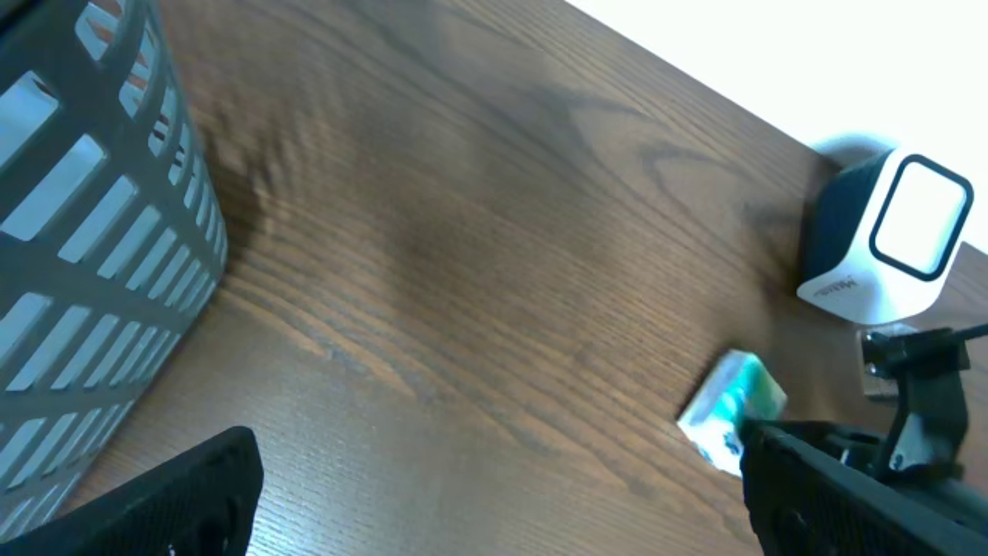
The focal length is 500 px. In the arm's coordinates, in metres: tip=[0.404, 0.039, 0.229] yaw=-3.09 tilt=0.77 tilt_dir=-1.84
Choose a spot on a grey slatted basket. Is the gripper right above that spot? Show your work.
Grey slatted basket: at (111, 218)
Spot straight below the gripper: (386, 427)
Offset right in the image ≈ -0.116 m
Offset up in the image ≈ 0.077 m
Image right, in the arm's axes = (cos(yaw), sin(yaw)) = (cos(-3.09), sin(-3.09)) = (-0.999, -0.052)
Image up, in the arm's axes = (-sin(yaw), cos(yaw)) = (0.052, -0.999)
Move = offset right × image right + offset up × image up = -0.116 × (-0.999, -0.052) + 0.077 × (0.052, -0.999) = (0.120, -0.071) m
Goal = tip + move = (0.404, 0.039) + (0.120, -0.071) = (0.524, -0.032) m
Length of the move = √(0.120² + (-0.071)²) = 0.139 m
Lined up (within 0.02 m)? 0.139 ≥ 0.02, so no
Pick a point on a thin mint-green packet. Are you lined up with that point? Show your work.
Thin mint-green packet: at (738, 394)
Spot straight below the gripper: (386, 427)
Offset right in the image ≈ 0.240 m
Offset up in the image ≈ 0.023 m
Image right, in the arm's axes = (cos(yaw), sin(yaw)) = (cos(-3.09), sin(-3.09)) = (-0.999, -0.052)
Image up, in the arm's axes = (-sin(yaw), cos(yaw)) = (0.052, -0.999)
Move = offset right × image right + offset up × image up = 0.240 × (-0.999, -0.052) + 0.023 × (0.052, -0.999) = (-0.239, -0.035) m
Goal = tip + move = (0.404, 0.039) + (-0.239, -0.035) = (0.165, 0.004) m
Length of the move = √((-0.239)² + (-0.035)²) = 0.242 m
Lined up (within 0.02 m)? 0.242 ≥ 0.02, so no
